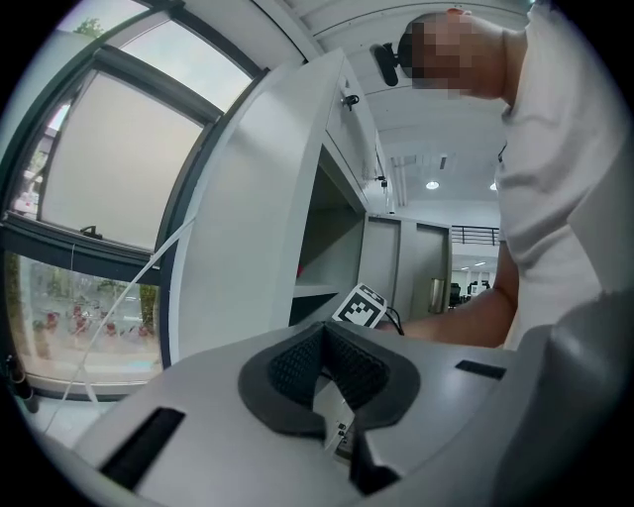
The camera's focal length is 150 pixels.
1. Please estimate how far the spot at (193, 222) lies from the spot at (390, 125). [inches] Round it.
84 inches
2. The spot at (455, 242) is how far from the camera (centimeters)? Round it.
506 centimeters
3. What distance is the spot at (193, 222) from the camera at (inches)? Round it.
15 inches
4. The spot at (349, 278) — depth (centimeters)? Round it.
42 centimeters
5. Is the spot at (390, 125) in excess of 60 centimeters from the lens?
Yes
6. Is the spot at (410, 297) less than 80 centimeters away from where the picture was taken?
Yes
